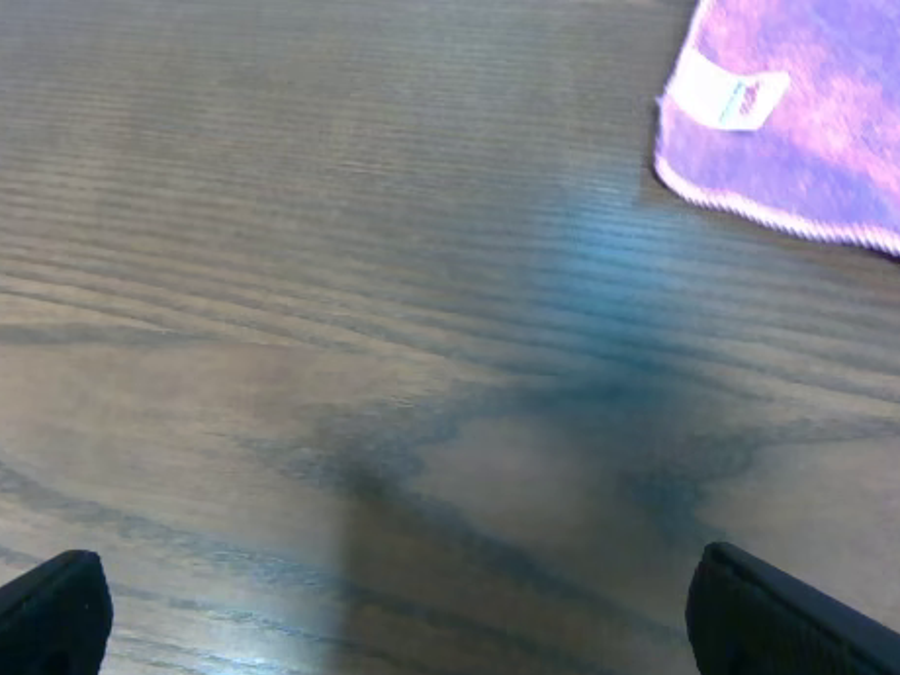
Robot self-check: advance 100 millimetres in gripper direction; still short of the purple cloth at pixel column 871, row 167?
A) No
B) Yes
B)
Across and up/down, how far is the purple cloth at pixel column 871, row 167 from where the TCP is pointing?
A) 176 millimetres to the right, then 33 millimetres down
B) 176 millimetres to the right, then 33 millimetres up
C) 176 millimetres to the left, then 33 millimetres down
D) 176 millimetres to the left, then 33 millimetres up
B)
